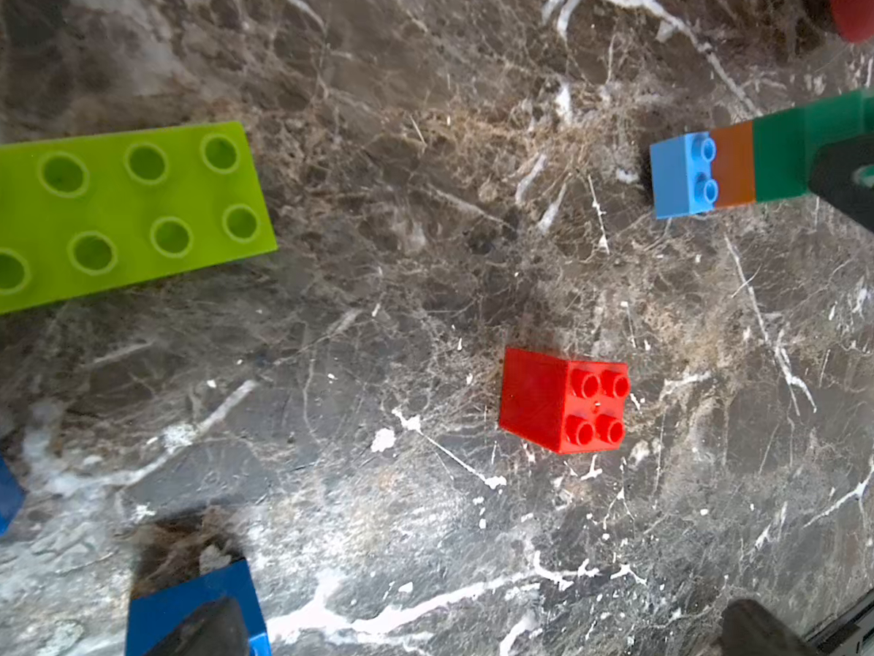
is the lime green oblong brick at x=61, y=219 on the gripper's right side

nope

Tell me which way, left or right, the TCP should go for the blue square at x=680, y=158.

right

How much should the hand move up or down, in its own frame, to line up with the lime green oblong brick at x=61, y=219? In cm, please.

up: 6.3

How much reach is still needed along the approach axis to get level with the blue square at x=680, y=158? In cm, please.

16.4

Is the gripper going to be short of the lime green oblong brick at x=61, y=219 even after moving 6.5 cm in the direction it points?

nope

